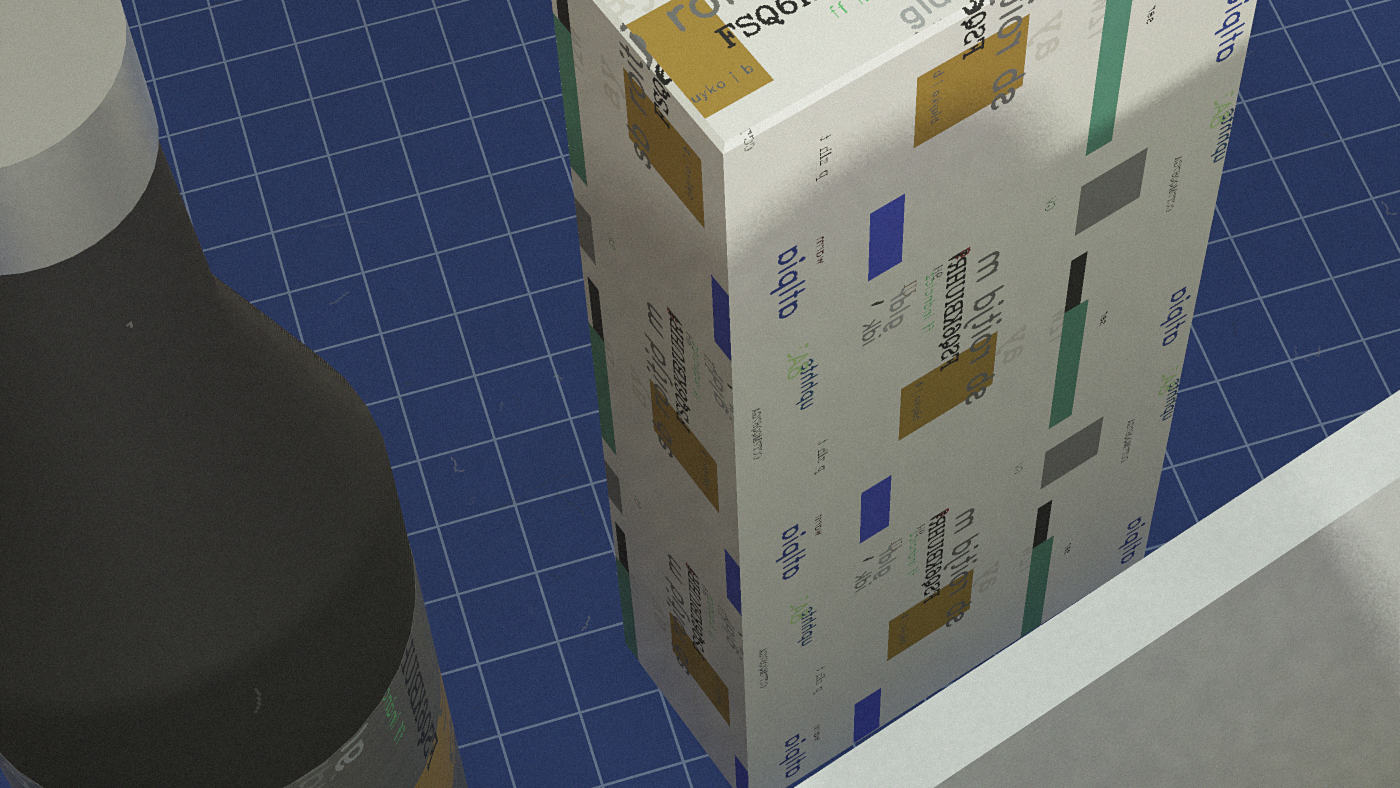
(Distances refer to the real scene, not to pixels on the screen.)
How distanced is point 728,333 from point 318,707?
68 millimetres

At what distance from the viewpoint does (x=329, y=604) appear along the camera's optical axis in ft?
1.165

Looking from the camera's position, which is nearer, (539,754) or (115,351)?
(115,351)

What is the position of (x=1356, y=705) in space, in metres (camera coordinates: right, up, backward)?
(0.085, -0.040, -0.389)

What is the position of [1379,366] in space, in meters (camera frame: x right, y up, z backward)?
(0.121, 0.005, -0.535)

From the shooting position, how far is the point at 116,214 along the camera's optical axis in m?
0.297

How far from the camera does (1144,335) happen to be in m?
0.444

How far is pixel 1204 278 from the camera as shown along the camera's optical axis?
546 millimetres

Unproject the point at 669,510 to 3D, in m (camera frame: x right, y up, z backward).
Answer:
(-0.004, -0.017, -0.438)

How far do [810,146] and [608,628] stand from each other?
0.596 feet

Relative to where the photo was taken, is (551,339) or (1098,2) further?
(551,339)

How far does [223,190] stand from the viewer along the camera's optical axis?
563 mm

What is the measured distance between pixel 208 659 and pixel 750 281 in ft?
0.258

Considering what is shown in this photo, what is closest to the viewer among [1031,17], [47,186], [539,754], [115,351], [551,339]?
[47,186]

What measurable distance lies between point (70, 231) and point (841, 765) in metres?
0.096

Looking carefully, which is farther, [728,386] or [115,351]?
[728,386]

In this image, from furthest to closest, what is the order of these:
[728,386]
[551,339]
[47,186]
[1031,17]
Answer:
[551,339]
[728,386]
[1031,17]
[47,186]

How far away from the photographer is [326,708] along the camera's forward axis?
1.201ft

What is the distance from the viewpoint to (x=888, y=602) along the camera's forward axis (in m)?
0.462

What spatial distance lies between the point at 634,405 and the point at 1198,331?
152mm

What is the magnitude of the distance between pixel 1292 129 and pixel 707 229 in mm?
237

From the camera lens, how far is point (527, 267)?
1.810ft

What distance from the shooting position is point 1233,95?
0.402 metres
